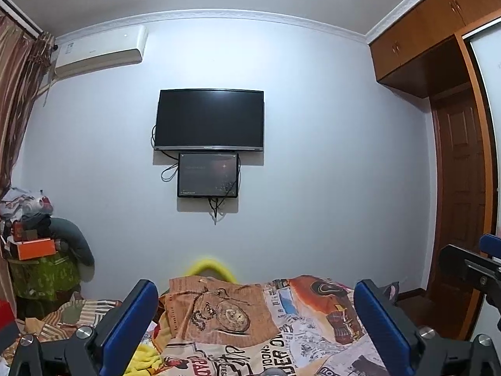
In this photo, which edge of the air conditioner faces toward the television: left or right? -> Right.
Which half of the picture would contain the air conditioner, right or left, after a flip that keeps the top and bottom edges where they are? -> Right.
